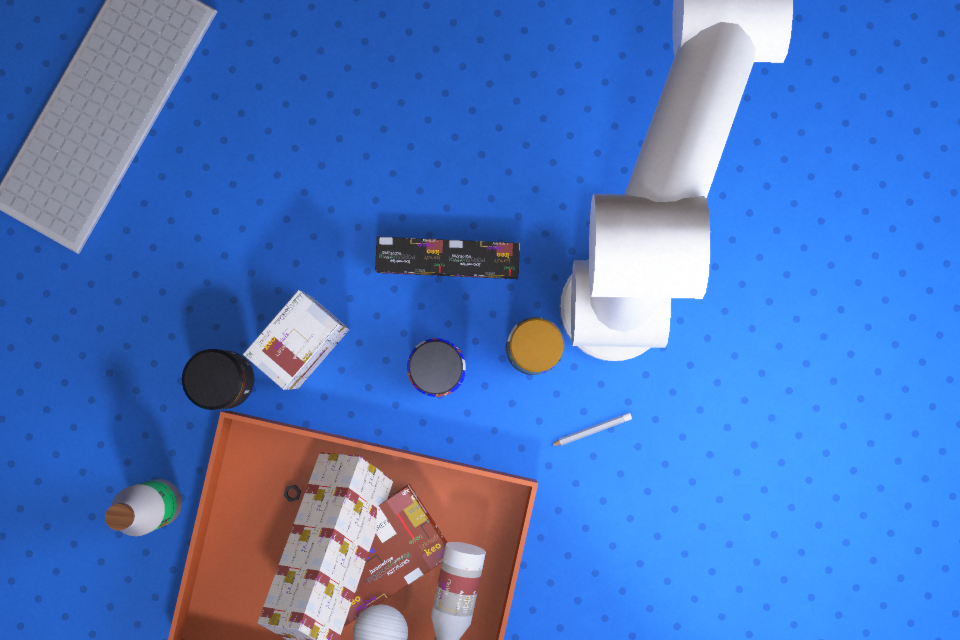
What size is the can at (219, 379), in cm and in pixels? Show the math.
Actual span: about 9.1 cm
Edge pixels: (182, 379), (253, 379)
Span in the image = 253 - 182 = 71 px
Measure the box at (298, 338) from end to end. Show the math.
Actual span: about 10.5 cm
Edge pixels: (267, 375), (325, 308)
Span in the image = sqrt((325 - 267)^2 + (375 - 308)^2) = 89 px
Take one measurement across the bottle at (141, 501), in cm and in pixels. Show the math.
Actual span: about 5.8 cm
Edge pixels: (136, 484), (150, 531)
Span in the image = sqrt((150 - 136)^2 + (531 - 484)^2) = 49 px
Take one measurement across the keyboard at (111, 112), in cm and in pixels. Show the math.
Actual span: about 13.1 cm
Edge pixels: (59, 82), (147, 132)
Span in the image = sqrt((147 - 59)^2 + (132 - 82)^2) = 101 px
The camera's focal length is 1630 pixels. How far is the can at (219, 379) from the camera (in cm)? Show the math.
Depth = focal length * actual span / span in the image = 1630 * 9.1 / 71 = 208.9 cm
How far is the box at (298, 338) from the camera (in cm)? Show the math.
Depth = focal length * actual span / span in the image = 1630 * 10.5 / 89 = 192.3 cm
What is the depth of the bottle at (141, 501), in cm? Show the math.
Depth = focal length * actual span / span in the image = 1630 * 5.8 / 49 = 192.9 cm
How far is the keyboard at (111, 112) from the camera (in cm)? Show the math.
Depth = focal length * actual span / span in the image = 1630 * 13.1 / 101 = 211.4 cm
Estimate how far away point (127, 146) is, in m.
2.072
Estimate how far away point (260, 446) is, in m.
2.071
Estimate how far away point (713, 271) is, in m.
2.083
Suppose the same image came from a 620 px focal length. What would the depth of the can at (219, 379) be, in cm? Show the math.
Depth = focal length * actual span / span in the image = 620 * 9.1 / 71 = 79.5 cm
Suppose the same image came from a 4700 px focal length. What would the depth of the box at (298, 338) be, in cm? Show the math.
Depth = focal length * actual span / span in the image = 4700 * 10.5 / 89 = 554.5 cm
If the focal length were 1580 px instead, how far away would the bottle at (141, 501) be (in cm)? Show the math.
Depth = focal length * actual span / span in the image = 1580 * 5.8 / 49 = 187.0 cm
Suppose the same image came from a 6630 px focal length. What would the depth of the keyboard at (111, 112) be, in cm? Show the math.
Depth = focal length * actual span / span in the image = 6630 * 13.1 / 101 = 859.9 cm
